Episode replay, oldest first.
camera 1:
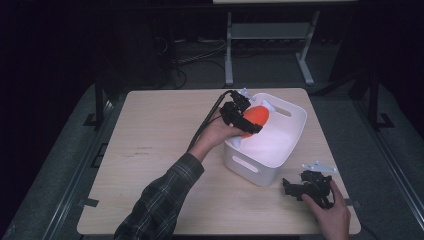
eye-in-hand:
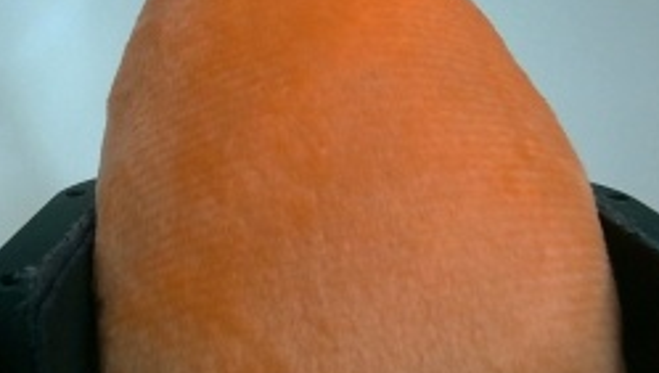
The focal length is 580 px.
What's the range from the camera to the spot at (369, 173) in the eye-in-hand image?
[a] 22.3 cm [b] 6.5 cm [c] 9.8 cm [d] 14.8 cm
b
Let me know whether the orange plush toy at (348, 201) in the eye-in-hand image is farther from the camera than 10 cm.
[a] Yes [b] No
b
